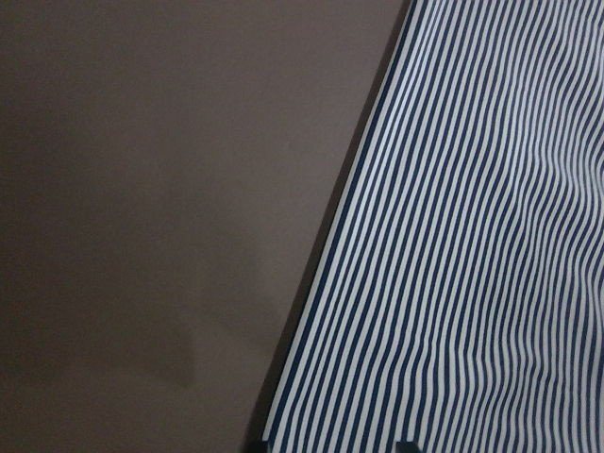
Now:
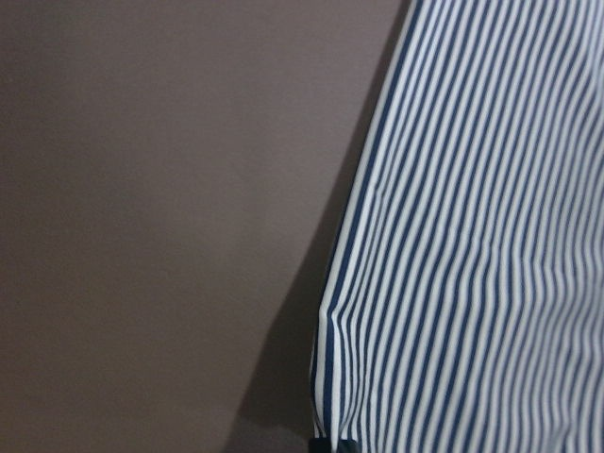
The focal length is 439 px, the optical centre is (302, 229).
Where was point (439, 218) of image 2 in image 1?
[365, 357]
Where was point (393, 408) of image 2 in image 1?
out of view
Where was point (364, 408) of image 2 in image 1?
out of view
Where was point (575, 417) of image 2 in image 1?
out of view
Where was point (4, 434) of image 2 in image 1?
out of view
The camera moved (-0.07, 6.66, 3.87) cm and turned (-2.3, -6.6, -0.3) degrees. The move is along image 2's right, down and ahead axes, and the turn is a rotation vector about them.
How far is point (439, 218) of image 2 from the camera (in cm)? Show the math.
Same point in image 1: (365, 357)
Lens distortion: small
Without the rotation = (365, 357) rotated by (2.3, 6.6, 0.3) degrees = (416, 341)
Parallax in y = 341 − 218 = 123 px
Pixels from centre = 341 − 229 = 112 px
Depth = (focal length × move down − pixels from centre × move ahead) ÷ parallax = (439 × 6.66 − 112 × 3.87) ÷ 123 = (2923.74 − 433.44) ÷ 123 = 2490.3 ÷ 123 = 20.2 cm
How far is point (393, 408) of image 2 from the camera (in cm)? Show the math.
Same point in image 1: out of view, so can't triangulate
Estimated depth ≈ 18.6 cm
